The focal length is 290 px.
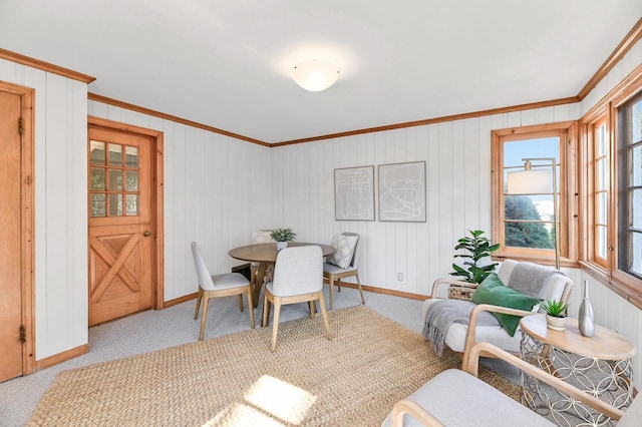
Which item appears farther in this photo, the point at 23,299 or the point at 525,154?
the point at 525,154

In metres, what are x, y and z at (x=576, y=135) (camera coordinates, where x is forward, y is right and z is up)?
(3.05, 2.65, 0.81)

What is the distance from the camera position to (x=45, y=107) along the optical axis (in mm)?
2277

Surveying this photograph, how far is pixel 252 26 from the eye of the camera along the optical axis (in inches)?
71.3

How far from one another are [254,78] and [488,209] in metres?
2.96

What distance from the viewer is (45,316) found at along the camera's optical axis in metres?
2.28

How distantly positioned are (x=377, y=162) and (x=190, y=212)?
8.78 feet

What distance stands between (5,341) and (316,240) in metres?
3.50

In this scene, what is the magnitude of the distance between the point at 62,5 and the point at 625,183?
3.85 meters

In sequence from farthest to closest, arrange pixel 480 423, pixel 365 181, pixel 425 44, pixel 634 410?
1. pixel 365 181
2. pixel 425 44
3. pixel 480 423
4. pixel 634 410

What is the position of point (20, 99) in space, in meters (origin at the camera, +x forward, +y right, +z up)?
(2.18, -2.24, 0.85)

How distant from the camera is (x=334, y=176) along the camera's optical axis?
15.1ft

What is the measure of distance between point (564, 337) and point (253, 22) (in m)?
2.49

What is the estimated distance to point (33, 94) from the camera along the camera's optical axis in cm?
222

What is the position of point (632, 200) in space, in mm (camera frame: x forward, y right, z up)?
(2131, 2264, 91)

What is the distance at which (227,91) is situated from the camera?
9.30ft

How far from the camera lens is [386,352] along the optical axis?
8.18 ft

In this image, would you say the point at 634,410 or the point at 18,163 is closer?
the point at 634,410

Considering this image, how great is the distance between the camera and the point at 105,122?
304 cm

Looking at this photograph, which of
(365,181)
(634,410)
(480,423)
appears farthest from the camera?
(365,181)

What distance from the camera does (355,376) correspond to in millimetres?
2148

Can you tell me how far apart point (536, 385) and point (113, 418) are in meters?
2.50

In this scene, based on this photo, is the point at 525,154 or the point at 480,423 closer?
the point at 480,423
